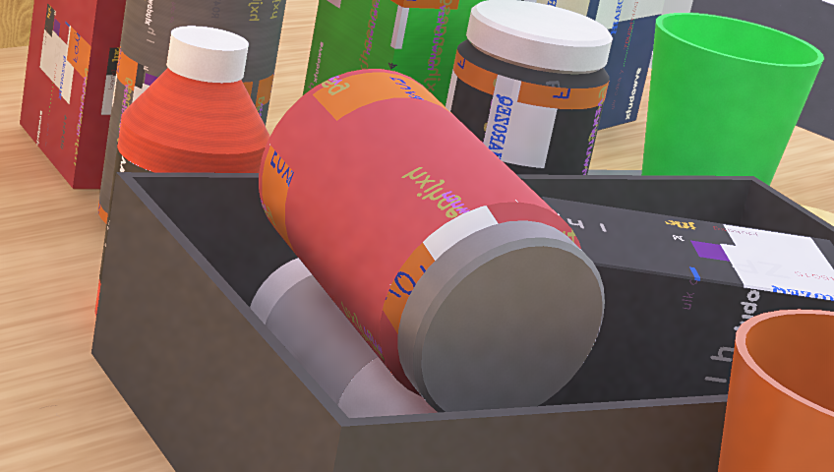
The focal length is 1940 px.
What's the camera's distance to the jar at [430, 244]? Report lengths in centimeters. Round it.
~61 cm
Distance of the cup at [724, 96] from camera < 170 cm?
yes
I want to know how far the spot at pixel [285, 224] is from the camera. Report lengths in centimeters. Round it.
~68 cm
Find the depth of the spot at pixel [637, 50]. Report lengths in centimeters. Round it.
~116 cm
